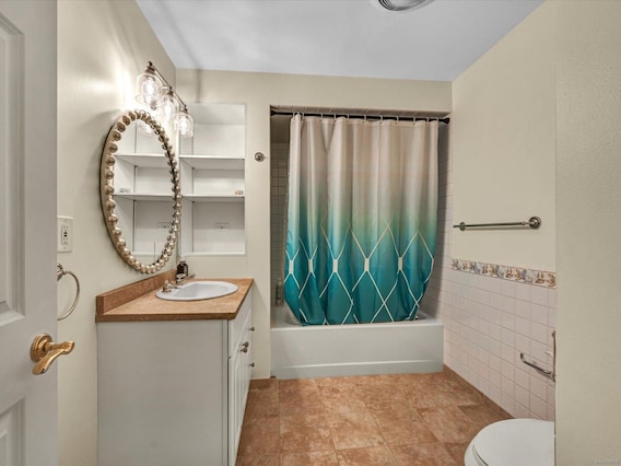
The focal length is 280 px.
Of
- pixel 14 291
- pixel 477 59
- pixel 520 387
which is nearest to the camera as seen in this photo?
pixel 14 291

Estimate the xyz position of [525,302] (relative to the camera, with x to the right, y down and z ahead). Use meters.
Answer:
(1.20, 0.39, 1.65)

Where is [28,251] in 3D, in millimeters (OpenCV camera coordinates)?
(-547, 35, 523)

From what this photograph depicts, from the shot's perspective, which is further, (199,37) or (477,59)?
(477,59)

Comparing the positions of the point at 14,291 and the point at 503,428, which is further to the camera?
the point at 503,428

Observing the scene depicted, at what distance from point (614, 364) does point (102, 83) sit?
1.75m

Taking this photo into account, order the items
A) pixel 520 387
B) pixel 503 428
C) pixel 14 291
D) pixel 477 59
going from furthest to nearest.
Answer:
pixel 477 59
pixel 520 387
pixel 503 428
pixel 14 291

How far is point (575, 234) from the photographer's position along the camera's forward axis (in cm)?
54

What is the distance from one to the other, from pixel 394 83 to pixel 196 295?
2.17m

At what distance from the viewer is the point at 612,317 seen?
47 centimetres

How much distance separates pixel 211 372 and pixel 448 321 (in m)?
1.88

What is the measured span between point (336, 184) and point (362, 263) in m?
0.67

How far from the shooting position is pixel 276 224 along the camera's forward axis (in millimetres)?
2844

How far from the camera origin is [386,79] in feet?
7.43

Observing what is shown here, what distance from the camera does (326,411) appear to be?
1.79m

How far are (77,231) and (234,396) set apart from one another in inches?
37.9

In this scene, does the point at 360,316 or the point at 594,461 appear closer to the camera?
the point at 594,461

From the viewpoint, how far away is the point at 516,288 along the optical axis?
67.2 inches

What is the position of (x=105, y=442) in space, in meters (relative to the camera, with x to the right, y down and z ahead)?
(-0.87, 0.89, 1.16)

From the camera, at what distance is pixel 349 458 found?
1.44 meters

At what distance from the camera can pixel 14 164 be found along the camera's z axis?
496 millimetres

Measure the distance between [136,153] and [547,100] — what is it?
2148 mm

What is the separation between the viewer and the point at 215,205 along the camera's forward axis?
2290 millimetres
